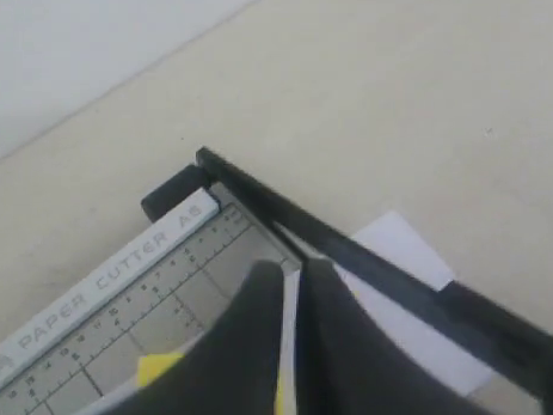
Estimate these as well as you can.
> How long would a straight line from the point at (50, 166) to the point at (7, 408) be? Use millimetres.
The point at (50, 166) and the point at (7, 408) sit about 176 mm from each other.
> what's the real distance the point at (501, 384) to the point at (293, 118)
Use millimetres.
The 3D distance between the point at (501, 384) and the point at (293, 118) comes to 221 mm.
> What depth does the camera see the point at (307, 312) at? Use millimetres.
As far as I can tell, the point at (307, 312) is 105 mm from the camera.
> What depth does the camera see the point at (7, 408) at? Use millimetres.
The distance from the camera to the point at (7, 408) is 311 mm.
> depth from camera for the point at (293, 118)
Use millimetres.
Measured from the camera, the point at (293, 118) is 430 mm away.
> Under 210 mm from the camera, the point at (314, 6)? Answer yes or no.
no
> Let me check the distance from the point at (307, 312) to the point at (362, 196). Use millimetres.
The 3D distance between the point at (307, 312) and the point at (362, 196) comes to 294 mm.
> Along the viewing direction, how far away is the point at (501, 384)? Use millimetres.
The point at (501, 384) appears at a camera distance of 332 mm.
